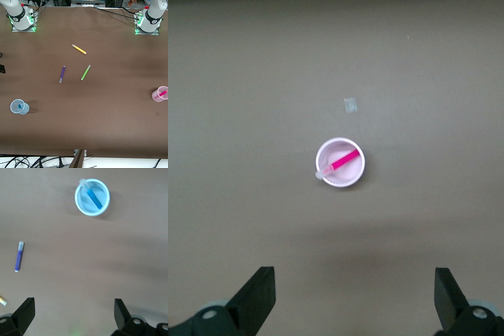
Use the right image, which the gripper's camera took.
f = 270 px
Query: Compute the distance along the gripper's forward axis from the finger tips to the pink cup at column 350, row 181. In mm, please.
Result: 375 mm
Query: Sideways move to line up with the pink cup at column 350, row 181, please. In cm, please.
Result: left 3.5 cm
